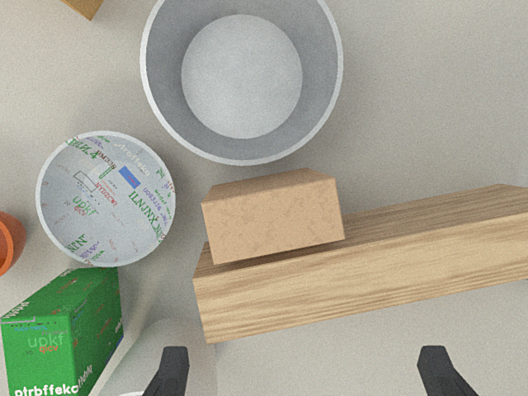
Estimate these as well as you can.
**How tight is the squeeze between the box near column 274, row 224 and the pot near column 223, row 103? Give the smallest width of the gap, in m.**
Approx. 0.012 m.

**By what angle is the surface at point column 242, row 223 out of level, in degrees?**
Approx. 0°.

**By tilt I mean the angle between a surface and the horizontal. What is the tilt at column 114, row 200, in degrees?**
Approx. 0°.

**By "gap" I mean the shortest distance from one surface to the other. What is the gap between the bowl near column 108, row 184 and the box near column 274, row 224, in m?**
Approx. 0.024 m.

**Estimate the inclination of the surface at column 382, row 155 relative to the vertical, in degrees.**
Approx. 90°.

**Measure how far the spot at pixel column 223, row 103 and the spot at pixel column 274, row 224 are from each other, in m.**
Approx. 0.124 m.

